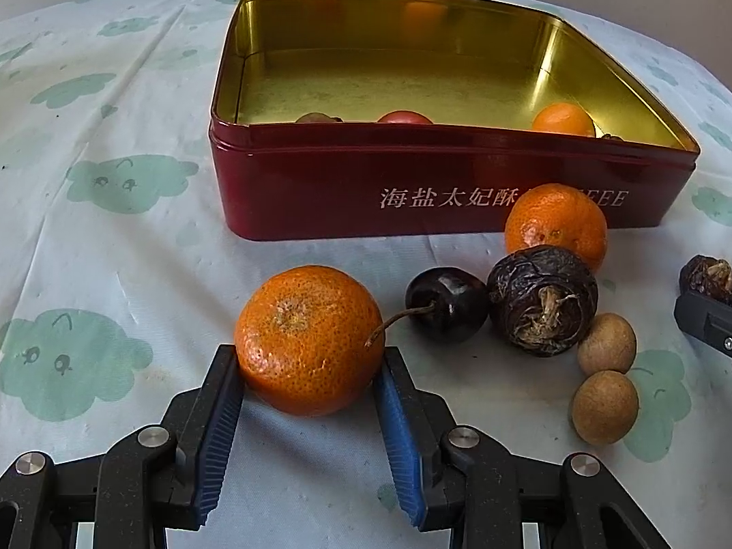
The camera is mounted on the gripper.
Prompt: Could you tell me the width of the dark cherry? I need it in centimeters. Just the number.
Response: 2.5

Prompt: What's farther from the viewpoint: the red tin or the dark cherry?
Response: red tin

